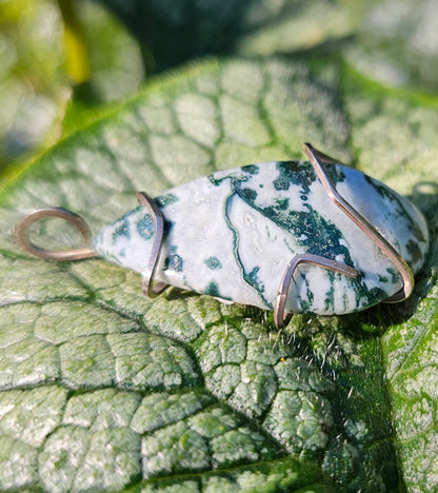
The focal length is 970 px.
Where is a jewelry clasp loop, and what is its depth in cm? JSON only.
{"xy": [55, 253], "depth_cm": 11.7}
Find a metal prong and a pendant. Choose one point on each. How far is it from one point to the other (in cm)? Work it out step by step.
Metal prong: pixel (361, 223), depth ~ 10.4 cm
Pendant: pixel (266, 239), depth ~ 10.3 cm
Offset in the image plane ~ 1.0 cm
Depth offset = 10.4 - 10.3 = 0.1 cm
Straight-line distance = sqrt(offset in the image plane**2 + depth offset**2) = sqrt(1.0**2 + 0.1**2) = 1.0 cm
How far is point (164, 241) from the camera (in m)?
0.105
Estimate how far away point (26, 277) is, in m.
0.114
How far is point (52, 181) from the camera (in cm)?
12.9
